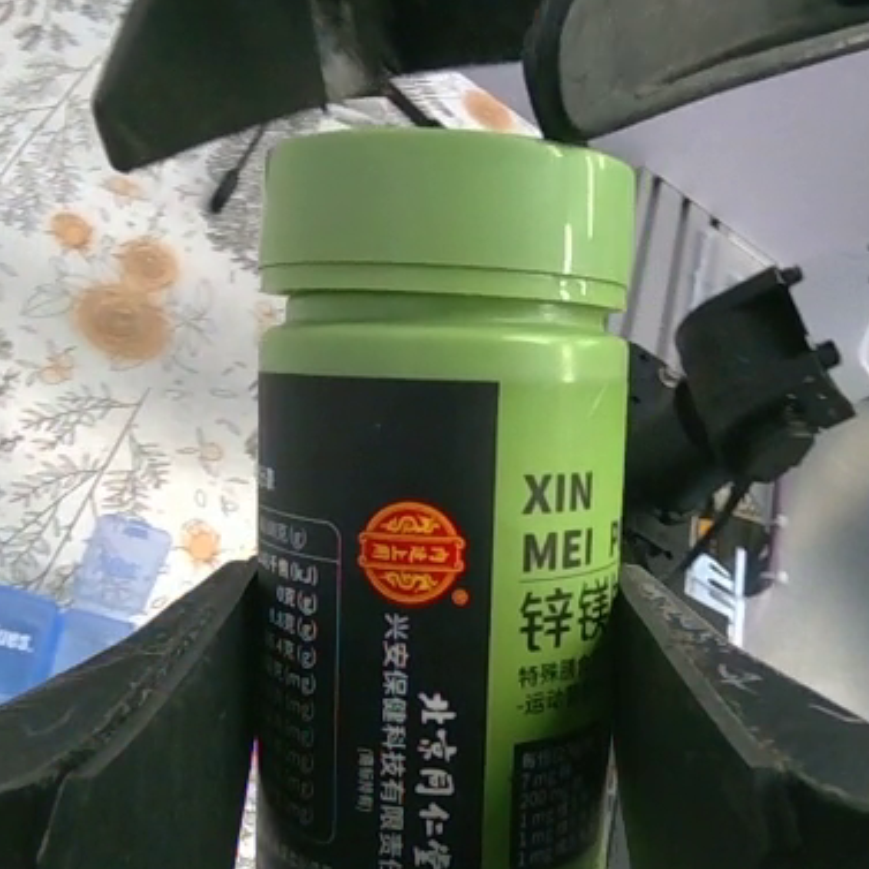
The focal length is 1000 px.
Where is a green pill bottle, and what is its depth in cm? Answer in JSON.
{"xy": [446, 245], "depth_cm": 11.1}
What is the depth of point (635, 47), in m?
0.113
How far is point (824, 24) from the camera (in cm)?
13.9
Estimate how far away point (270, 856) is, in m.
0.126
